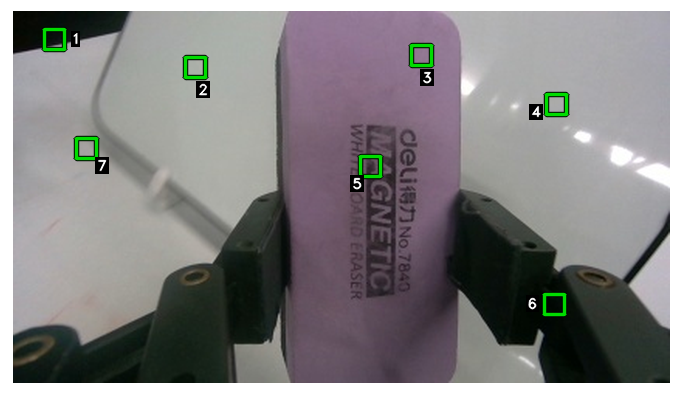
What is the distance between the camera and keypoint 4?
168 mm.
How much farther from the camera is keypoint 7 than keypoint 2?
55 mm.
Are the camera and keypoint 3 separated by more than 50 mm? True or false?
True.
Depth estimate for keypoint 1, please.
436 mm.
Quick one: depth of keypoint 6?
69 mm.
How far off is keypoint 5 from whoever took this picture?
89 mm.
